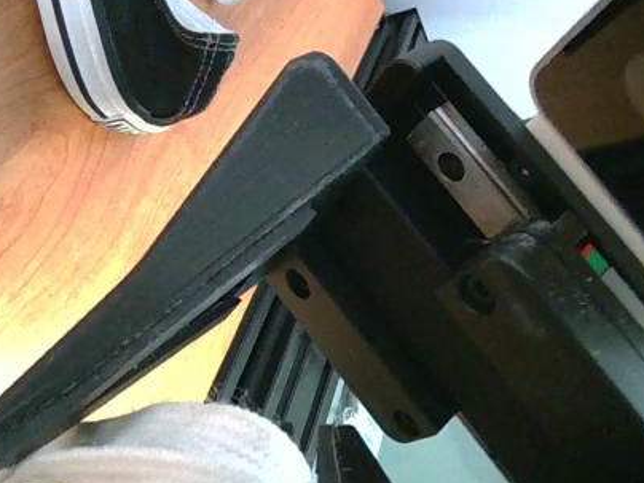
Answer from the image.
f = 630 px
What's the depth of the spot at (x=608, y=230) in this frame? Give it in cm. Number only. 11.2
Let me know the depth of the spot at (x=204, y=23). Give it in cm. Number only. 23.8
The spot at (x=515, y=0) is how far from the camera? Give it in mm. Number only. 623
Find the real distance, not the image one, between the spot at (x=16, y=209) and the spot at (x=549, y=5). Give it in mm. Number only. 564
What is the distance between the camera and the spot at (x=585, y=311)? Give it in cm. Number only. 10.0
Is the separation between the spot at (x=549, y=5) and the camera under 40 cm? no
